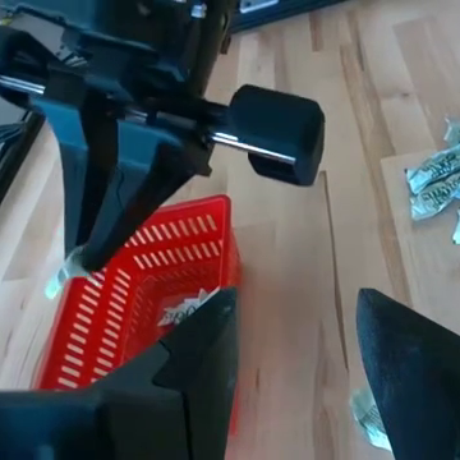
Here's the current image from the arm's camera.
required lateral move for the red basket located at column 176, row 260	Left.
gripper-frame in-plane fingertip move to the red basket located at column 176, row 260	3.0 inches left, 2.8 inches down.
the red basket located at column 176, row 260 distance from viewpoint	12.5 inches.
